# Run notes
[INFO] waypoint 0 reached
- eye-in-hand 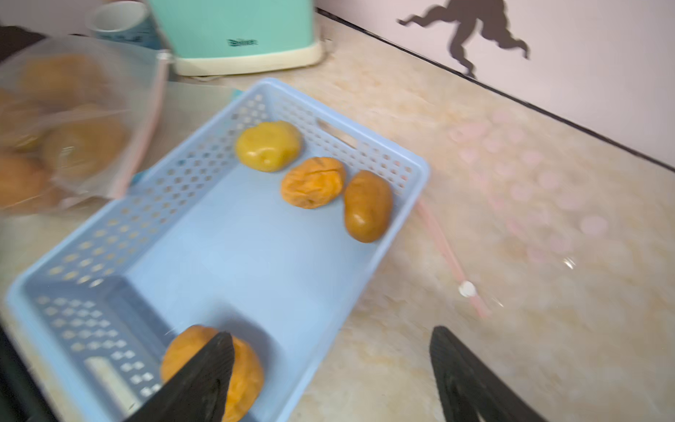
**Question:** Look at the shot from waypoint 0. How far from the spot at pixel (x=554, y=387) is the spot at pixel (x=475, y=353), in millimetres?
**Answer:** About 80 mm.

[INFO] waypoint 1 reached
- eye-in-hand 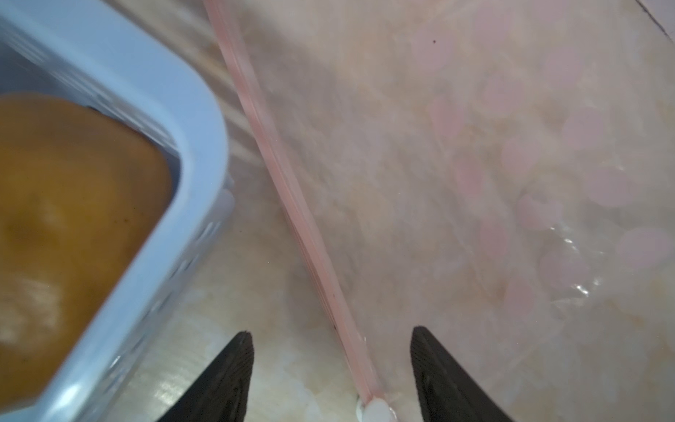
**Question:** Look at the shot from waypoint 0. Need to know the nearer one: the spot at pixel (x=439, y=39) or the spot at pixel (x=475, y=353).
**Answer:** The spot at pixel (x=475, y=353) is the nearer one.

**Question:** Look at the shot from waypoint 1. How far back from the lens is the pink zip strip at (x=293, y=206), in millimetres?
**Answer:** Maybe 127 mm.

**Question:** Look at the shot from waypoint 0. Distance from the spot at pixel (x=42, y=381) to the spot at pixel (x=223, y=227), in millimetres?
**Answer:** approx 220 mm

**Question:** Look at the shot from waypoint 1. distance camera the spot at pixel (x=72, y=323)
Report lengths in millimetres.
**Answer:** 69 mm from the camera.

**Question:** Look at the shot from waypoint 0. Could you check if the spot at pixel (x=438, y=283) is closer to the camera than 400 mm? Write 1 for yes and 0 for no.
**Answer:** 1

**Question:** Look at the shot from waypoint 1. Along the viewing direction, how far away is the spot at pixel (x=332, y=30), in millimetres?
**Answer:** I'd estimate 137 mm.

